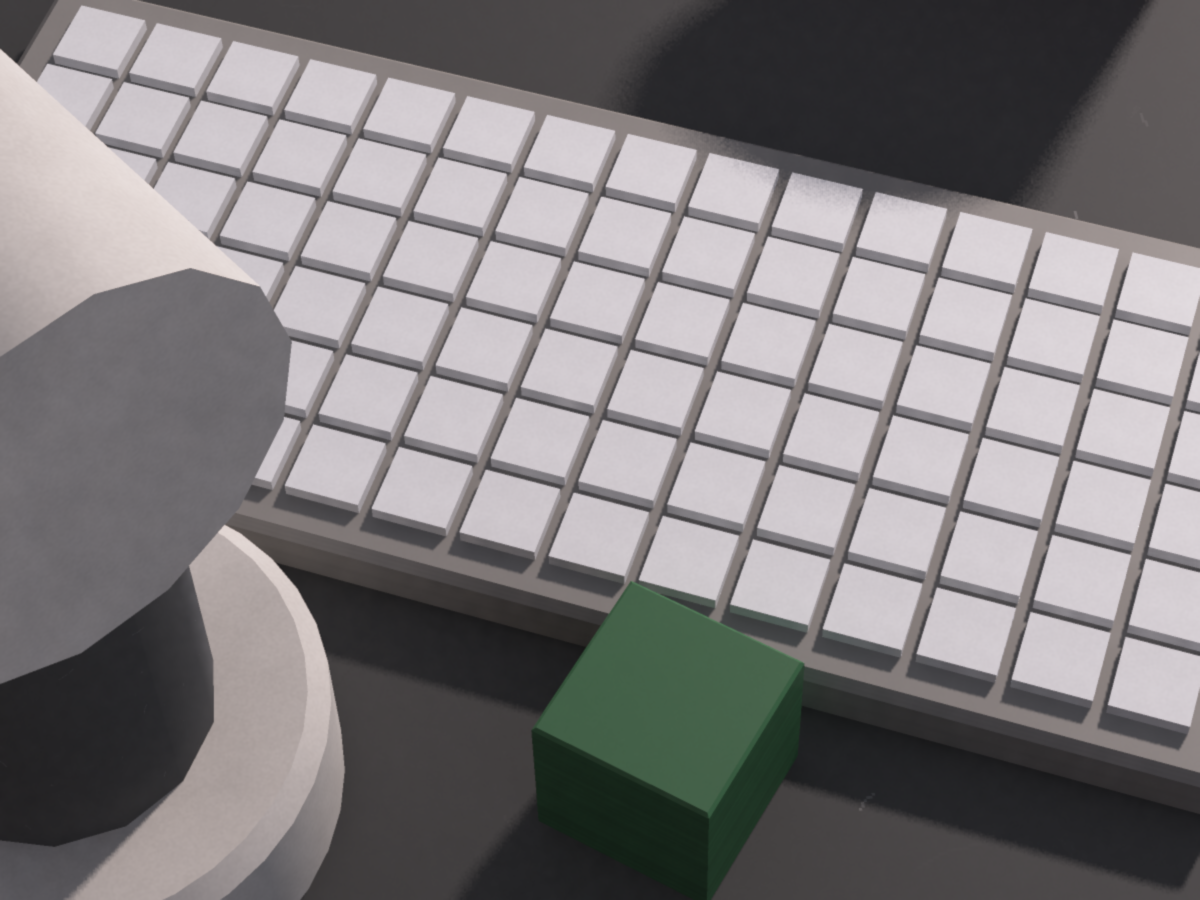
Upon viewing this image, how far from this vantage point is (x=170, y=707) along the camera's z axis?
508mm

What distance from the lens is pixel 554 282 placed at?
0.618 meters

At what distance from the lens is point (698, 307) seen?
0.610m

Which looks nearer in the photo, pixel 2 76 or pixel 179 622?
pixel 2 76

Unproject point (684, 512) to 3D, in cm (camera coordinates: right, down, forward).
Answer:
(1.7, 1.3, 58.1)

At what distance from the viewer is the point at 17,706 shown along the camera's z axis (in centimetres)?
47.9

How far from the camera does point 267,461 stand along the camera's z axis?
1.932 feet

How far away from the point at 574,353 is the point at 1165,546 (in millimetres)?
129

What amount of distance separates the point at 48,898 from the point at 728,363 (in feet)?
0.599

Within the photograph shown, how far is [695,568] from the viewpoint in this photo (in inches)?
22.52

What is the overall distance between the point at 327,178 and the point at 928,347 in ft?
0.454

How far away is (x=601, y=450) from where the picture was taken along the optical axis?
0.589 metres

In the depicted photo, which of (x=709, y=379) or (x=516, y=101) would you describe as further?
(x=516, y=101)

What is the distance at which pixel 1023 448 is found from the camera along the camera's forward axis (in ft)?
1.926

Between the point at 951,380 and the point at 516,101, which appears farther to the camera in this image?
the point at 516,101

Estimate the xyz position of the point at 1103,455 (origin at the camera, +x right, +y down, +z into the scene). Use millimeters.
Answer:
(103, 1, 586)

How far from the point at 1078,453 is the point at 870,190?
0.269 ft

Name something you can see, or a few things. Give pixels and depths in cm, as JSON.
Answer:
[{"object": "cube", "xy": [667, 741], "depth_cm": 52.6}]
